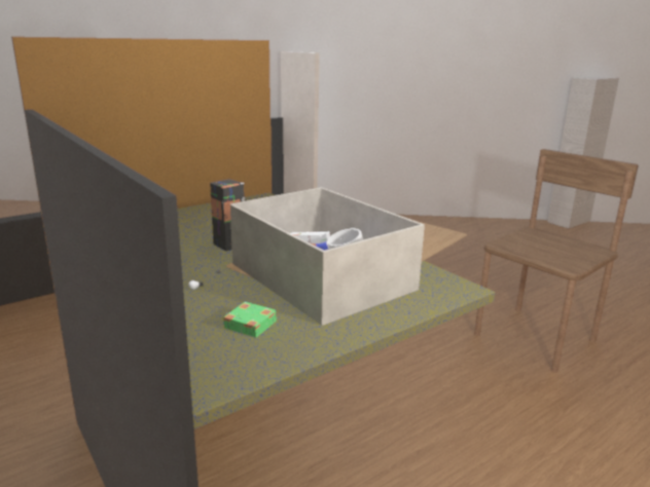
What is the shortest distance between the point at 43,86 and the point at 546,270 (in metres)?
1.940

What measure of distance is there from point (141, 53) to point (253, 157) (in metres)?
0.546

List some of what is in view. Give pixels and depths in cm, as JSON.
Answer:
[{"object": "box", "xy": [221, 210], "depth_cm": 148.0}]

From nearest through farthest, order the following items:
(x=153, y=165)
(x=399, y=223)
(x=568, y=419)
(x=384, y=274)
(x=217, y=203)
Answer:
(x=384, y=274) → (x=399, y=223) → (x=217, y=203) → (x=153, y=165) → (x=568, y=419)

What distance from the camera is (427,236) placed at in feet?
5.456

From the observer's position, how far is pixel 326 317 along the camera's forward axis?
1140mm

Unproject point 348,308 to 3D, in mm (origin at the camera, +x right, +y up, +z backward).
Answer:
(51, -144, -1174)

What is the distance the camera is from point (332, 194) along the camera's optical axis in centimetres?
149.9

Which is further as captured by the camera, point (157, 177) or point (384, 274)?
point (157, 177)

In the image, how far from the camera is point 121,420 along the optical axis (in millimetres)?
1229

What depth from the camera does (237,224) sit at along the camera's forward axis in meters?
1.362

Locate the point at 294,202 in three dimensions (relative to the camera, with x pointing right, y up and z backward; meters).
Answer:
(-0.086, 0.115, -1.492)

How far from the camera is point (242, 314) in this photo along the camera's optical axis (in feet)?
3.671

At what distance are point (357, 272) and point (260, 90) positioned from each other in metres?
1.048

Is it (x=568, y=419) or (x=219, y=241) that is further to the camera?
(x=568, y=419)

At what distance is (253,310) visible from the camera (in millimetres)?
1137

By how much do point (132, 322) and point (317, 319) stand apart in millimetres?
383

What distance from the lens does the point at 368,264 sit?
1.172 m
